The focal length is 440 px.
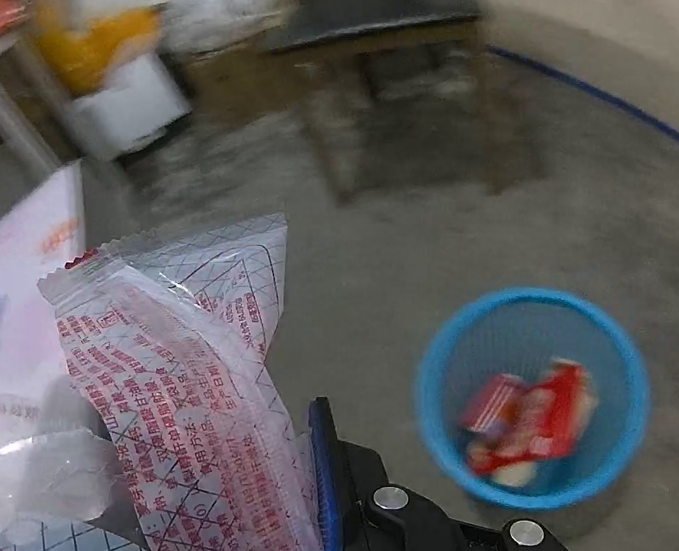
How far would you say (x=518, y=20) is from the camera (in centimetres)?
106.5

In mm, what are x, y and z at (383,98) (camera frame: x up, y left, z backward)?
(516, -138, -1219)

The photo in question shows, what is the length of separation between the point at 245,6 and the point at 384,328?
1.161 metres

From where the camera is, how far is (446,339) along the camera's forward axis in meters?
0.476

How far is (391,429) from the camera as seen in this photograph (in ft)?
2.082

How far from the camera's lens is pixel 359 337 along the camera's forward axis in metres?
0.754

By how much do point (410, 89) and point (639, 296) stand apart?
86.6 centimetres

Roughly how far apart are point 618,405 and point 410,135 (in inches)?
33.08

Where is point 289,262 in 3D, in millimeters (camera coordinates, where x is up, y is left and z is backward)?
(26, 103, -911)

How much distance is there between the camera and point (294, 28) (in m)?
0.712

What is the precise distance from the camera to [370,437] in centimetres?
63.6

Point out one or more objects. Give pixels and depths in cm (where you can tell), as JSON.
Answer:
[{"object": "wooden chair", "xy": [382, 14], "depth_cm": 64.2}, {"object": "bare concrete floor", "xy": [627, 208], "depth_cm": 75.5}, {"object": "blue mesh wastebasket", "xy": [440, 409]}]

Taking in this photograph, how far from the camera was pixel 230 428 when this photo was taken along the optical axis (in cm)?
8.5

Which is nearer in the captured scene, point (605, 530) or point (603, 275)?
point (605, 530)

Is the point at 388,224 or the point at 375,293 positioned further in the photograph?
the point at 388,224

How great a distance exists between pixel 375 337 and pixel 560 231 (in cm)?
41.0

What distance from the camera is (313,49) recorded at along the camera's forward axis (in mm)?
671

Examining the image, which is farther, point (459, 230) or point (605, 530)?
point (459, 230)
